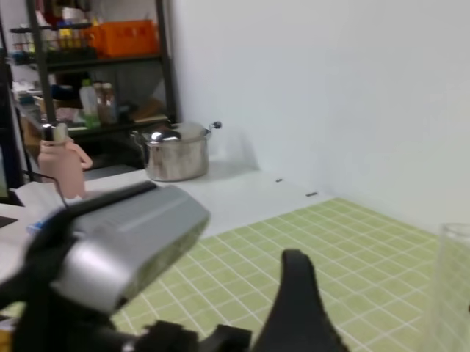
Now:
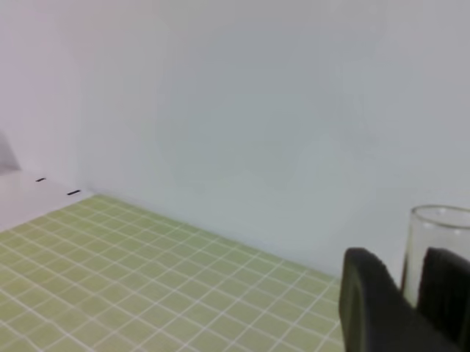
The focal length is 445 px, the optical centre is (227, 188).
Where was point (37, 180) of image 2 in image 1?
[276, 181]
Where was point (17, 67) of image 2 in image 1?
[271, 75]
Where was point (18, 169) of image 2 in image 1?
[258, 169]
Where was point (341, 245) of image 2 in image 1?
out of view
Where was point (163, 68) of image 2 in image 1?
[438, 67]
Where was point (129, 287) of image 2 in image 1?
[392, 293]
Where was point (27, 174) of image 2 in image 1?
[266, 174]
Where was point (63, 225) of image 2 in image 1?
[310, 223]
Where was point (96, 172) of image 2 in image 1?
[338, 176]
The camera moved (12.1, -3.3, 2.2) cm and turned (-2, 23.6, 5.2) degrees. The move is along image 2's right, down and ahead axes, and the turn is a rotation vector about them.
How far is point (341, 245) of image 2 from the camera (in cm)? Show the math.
In image 1: out of view, so can't triangulate
Depth ≈ 70.9 cm
